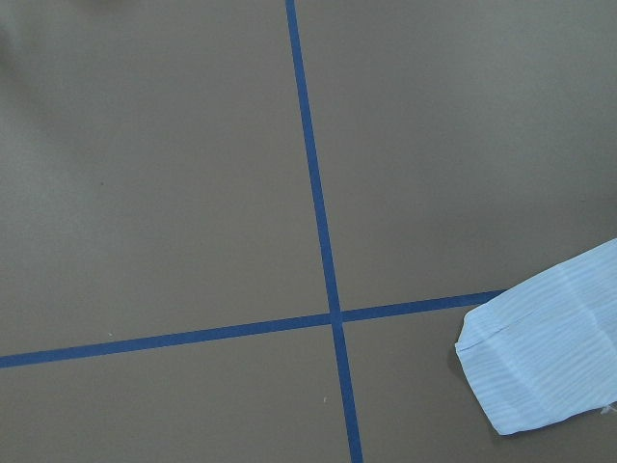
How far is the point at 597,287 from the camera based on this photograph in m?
0.416

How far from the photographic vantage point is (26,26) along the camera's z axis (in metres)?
0.500

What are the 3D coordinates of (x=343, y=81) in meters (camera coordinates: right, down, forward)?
(0.037, -0.163, 0.480)

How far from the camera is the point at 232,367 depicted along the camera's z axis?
15.55 inches

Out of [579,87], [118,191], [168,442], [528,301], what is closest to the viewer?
[168,442]

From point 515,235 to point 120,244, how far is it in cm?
37.7

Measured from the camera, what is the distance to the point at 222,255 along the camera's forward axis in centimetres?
42.4

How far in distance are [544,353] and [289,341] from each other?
0.743 feet

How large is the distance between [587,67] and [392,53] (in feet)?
0.697

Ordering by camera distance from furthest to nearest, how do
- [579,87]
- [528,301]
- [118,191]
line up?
[579,87]
[118,191]
[528,301]

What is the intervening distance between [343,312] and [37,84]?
0.403m

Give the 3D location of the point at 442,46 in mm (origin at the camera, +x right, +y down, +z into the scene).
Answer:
(147, -206, 493)

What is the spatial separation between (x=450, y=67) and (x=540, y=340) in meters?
0.294

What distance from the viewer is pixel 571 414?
383 millimetres

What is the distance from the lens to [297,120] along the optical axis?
0.466 metres

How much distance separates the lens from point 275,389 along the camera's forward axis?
1.279ft

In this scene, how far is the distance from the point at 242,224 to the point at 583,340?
0.330 meters

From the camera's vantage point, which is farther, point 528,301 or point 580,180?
point 580,180

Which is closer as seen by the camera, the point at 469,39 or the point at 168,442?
the point at 168,442

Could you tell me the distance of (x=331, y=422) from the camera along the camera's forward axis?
382 mm

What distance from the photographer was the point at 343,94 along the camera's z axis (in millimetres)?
475

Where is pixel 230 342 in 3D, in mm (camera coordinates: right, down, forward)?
(-70, 97, 401)

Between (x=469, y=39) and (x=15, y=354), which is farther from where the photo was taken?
(x=469, y=39)
